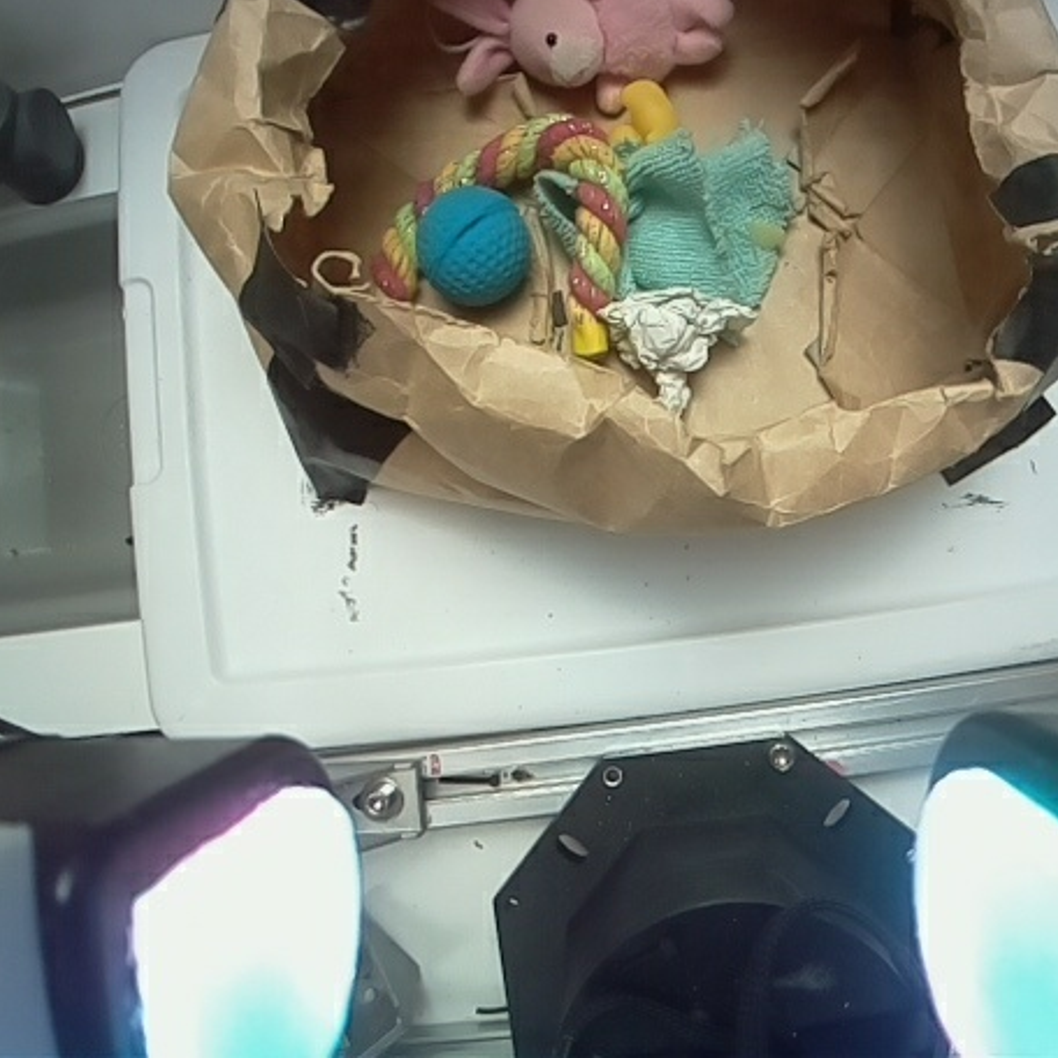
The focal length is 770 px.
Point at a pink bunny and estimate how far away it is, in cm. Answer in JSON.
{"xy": [620, 24], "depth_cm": 28.0}
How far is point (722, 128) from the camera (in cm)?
29.8
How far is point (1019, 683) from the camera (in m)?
0.283
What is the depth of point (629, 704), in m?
0.284
